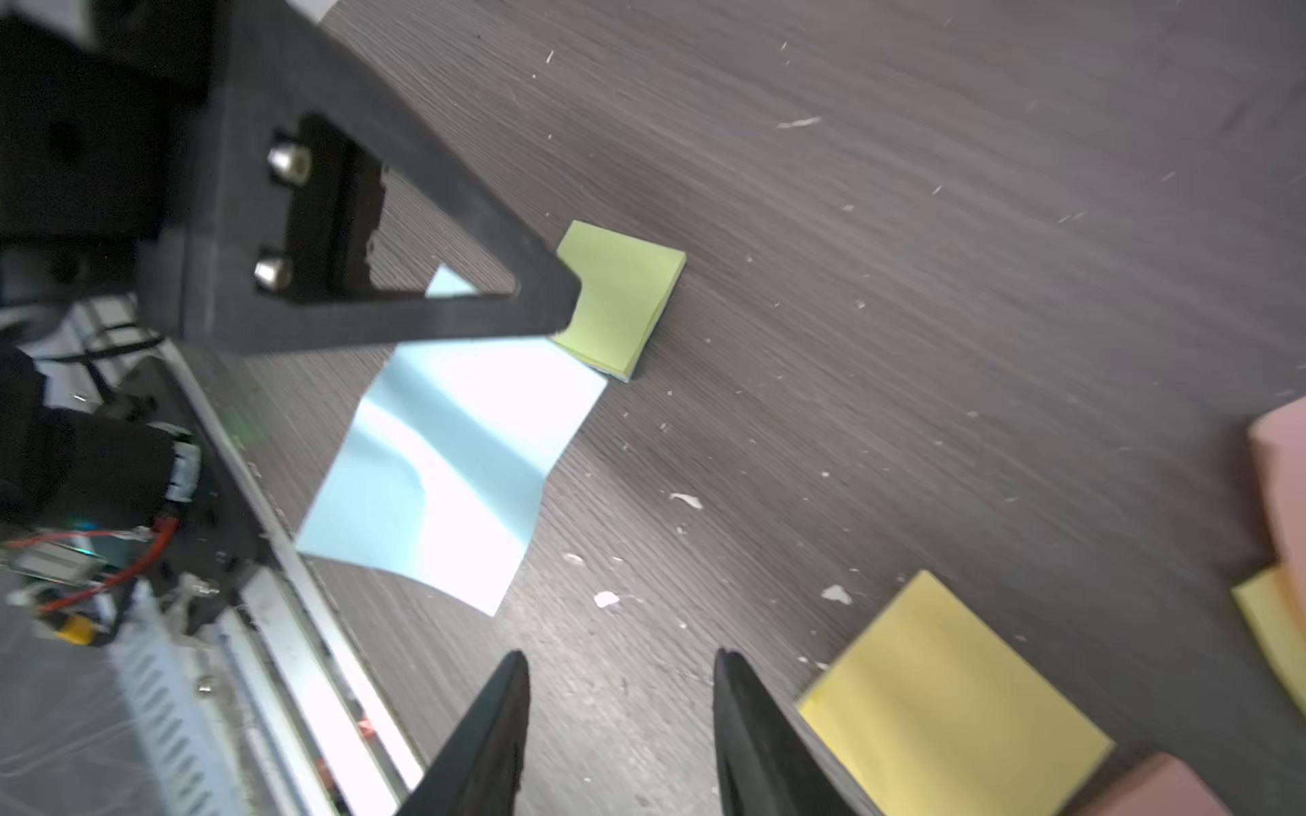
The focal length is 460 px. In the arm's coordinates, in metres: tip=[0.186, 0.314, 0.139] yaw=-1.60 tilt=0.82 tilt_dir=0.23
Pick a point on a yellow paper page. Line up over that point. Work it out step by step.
Yellow paper page: at (936, 715)
Going straight down, the gripper lands at: (703, 622)
Offset right in the picture ≈ 0.088 m
Offset up in the picture ≈ -0.027 m
Picture right, in the arm's axes = (cos(yaw), sin(yaw)) = (cos(-1.60), sin(-1.60)) = (-0.029, -1.000)
Picture up, in the arm's axes = (-sin(yaw), cos(yaw)) = (1.000, -0.029)
Move = offset right × picture right + offset up × picture up = 0.088 × (-0.029, -1.000) + (-0.027) × (1.000, -0.029) = (-0.030, -0.087) m
Target = tip + move = (0.186, 0.314) + (-0.030, -0.087) = (0.156, 0.227) m
Length of the move = √((-0.030)² + (-0.087)²) = 0.092 m
Lined up to begin with (within 0.02 m)? 0.092 ≥ 0.02, so no
